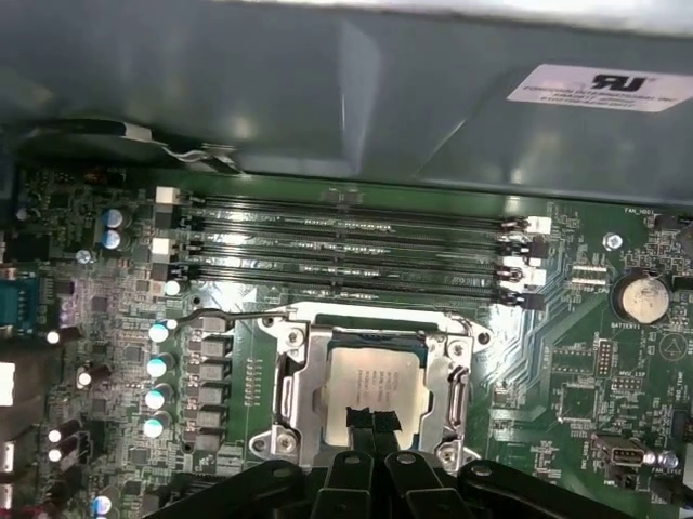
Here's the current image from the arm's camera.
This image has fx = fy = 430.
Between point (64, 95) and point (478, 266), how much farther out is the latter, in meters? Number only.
0.07
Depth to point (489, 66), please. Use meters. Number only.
0.07
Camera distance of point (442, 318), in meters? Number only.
0.19
